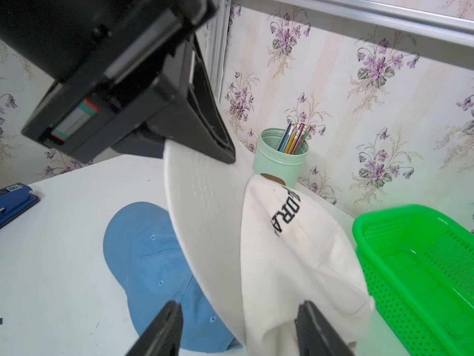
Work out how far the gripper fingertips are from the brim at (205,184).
6.5 cm

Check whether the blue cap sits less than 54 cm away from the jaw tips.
Yes

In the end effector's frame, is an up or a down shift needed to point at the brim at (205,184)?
Up

